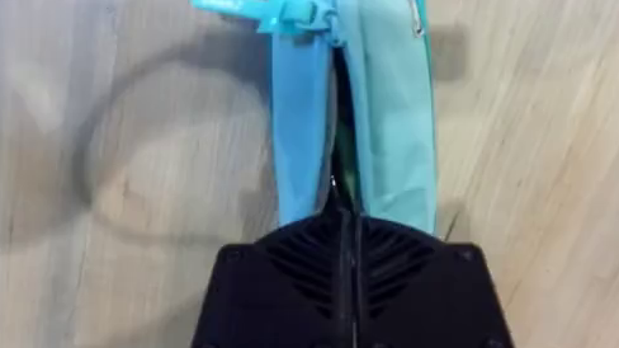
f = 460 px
the bag @ (372, 120) range from camera: 21.6 centimeters.
the spot at pixel (391, 37) range from camera: 20.4 centimeters.
the spot at pixel (78, 236) range from camera: 30.7 centimeters.
the spot at pixel (306, 147) range from camera: 21.9 centimeters.
